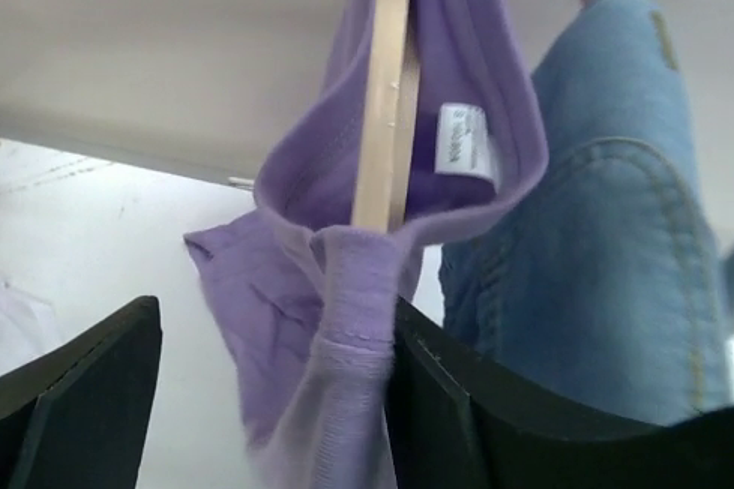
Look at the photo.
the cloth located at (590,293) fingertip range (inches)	4.2
